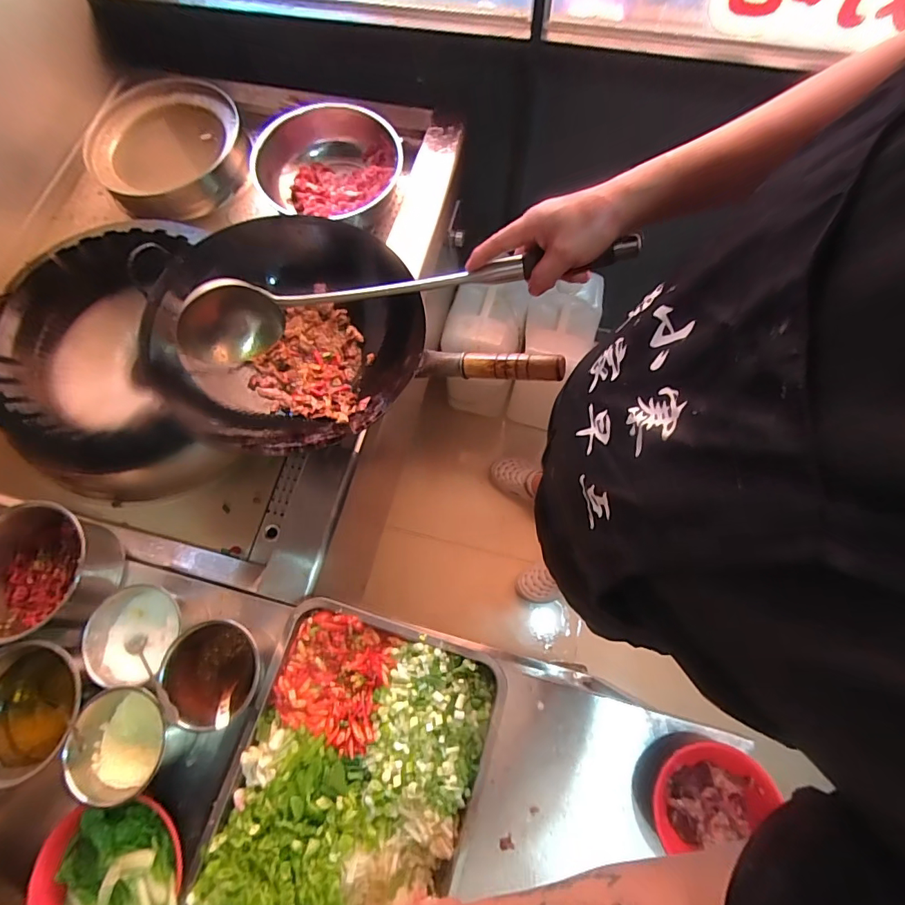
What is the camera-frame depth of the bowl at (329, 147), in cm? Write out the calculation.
Opposite edges: (249, 164), (403, 164)
True size across the line of sight ≈ 30.8 cm
Size in the image = 403 - 249 = 154 px
Focal length ≈ 450 px
Distance from the camera = focal length * true size / size in the image = 450 * 30.8 / 154 = 90.0 cm
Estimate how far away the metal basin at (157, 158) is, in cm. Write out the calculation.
Opposite edges: (83, 147), (249, 147)
True size across the line of sight ≈ 35.7 cm
Size in the image = 249 - 83 = 166 px
Distance from the camera = focal length * true size / size in the image = 450 * 35.7 / 166 = 96.8 cm
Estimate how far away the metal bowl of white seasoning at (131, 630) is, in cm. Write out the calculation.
Opposite edges: (132, 584), (131, 686)
True size across the line of sight ≈ 13.4 cm
Size in the image = sqrt((132 - 131)^2 + (686 - 584)^2) = 102 px
Distance from the camera = focal length * true size / size in the image = 450 * 13.4 / 102 = 59.1 cm
